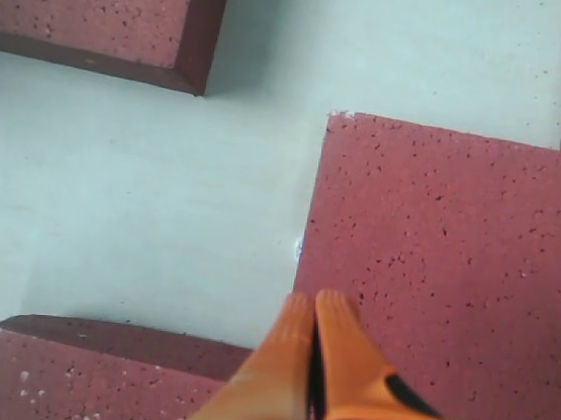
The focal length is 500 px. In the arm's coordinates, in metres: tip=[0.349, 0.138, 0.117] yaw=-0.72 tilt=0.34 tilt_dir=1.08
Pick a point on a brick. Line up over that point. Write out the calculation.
Brick: at (488, 255)
Going straight down, the gripper lands at: (330, 269)
Error right in the picture ≈ 0.063 m
Error up in the picture ≈ 0.007 m
Picture right, in the arm's axes = (cos(yaw), sin(yaw)) = (cos(-0.72), sin(-0.72)) = (0.752, -0.659)
Picture up, in the arm's axes = (-sin(yaw), cos(yaw)) = (0.659, 0.752)
Move = error right * picture right + error up * picture up = 0.063 * (0.752, -0.659) + 0.007 * (0.659, 0.752) = (0.052, -0.036) m
Target = tip + move = (0.349, 0.138) + (0.052, -0.036) = (0.401, 0.102) m
Length of the move = sqrt(0.052^2 + (-0.036)^2) = 0.063 m
Lined up to begin with (within 0.02 m)? 0.063 >= 0.02, so no
